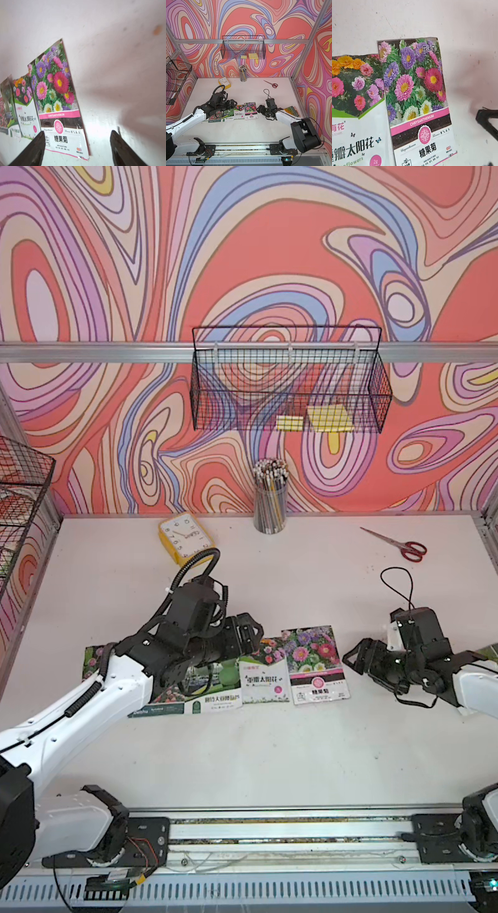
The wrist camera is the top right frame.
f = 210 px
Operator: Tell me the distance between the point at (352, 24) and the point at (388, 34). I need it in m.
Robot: 0.053 metres
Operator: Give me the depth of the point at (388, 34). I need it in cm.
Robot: 26.9 centimetres
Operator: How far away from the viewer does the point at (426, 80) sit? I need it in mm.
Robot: 309 millimetres
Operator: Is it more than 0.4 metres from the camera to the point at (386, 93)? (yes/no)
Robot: No
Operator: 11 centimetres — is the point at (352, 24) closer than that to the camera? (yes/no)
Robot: No
